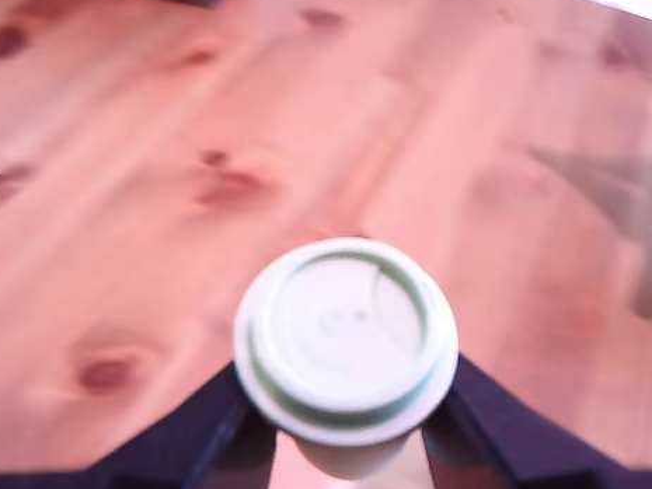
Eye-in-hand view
<question>Do you know how wide the capsule is in cm?</question>
<answer>3.2cm</answer>
<question>Can you tell how far the capsule is from the camera in cm?</question>
<answer>9.0cm</answer>
